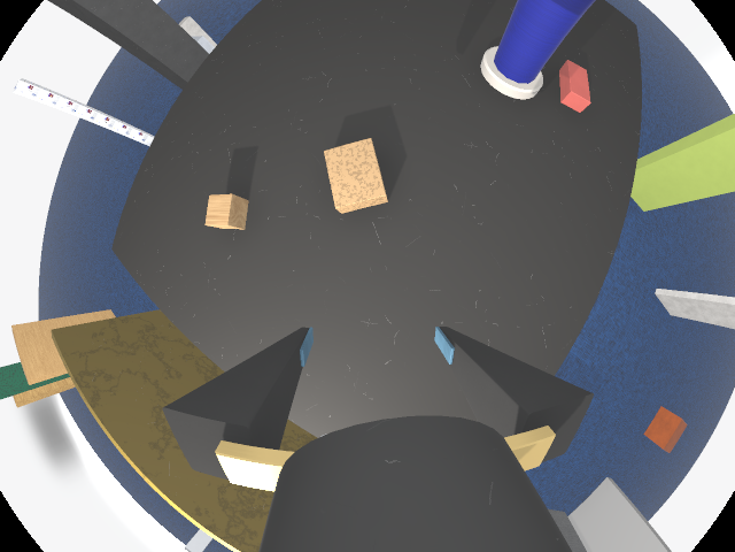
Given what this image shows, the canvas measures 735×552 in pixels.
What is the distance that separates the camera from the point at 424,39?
270 millimetres

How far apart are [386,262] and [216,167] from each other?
27.9 cm

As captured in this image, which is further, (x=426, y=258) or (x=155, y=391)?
(x=155, y=391)

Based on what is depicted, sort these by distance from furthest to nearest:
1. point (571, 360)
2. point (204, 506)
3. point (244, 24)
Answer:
point (571, 360) > point (244, 24) > point (204, 506)

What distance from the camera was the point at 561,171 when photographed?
0.256 metres

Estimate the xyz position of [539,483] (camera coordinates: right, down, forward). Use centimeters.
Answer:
(103.6, 125.1, 100.4)

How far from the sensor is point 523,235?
268 mm

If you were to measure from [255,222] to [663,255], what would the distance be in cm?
198.8

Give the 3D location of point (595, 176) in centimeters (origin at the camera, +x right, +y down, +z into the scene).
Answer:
(31.1, -13.5, 24.8)

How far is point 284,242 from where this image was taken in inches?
12.03

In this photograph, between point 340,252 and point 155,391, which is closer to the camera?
point 340,252

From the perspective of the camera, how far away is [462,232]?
27.8 cm

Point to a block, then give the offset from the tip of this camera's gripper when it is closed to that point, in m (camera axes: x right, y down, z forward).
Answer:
(226, 212), offset (-0.170, -0.111, 0.116)

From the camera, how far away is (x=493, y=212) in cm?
27.2

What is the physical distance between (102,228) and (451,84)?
8.331 ft

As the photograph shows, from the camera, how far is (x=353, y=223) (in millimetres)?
294

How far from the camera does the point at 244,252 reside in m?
0.314

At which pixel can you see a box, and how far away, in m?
(355, 176), 0.262 m

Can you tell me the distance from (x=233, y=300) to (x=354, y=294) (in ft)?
0.537
